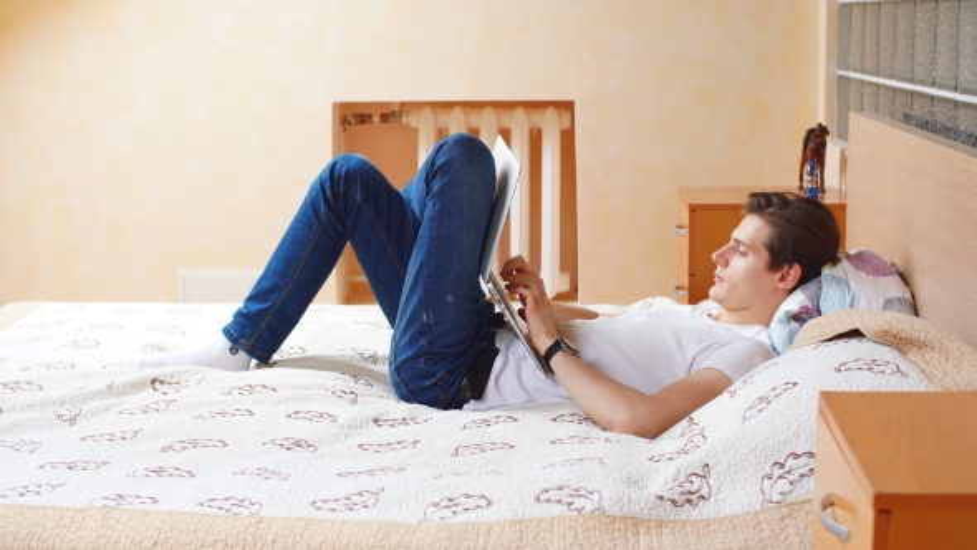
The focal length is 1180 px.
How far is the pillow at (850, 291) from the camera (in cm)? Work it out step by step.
Endpoints: (768, 330), (910, 288)
Real span: about 24.4 cm
Span in pixels = sqrt((910 - 768)^2 + (330 - 288)^2) = 148 px
Distance = focal length * real span / span in pixels = 1180 * 24.4 / 148 = 194.5 cm
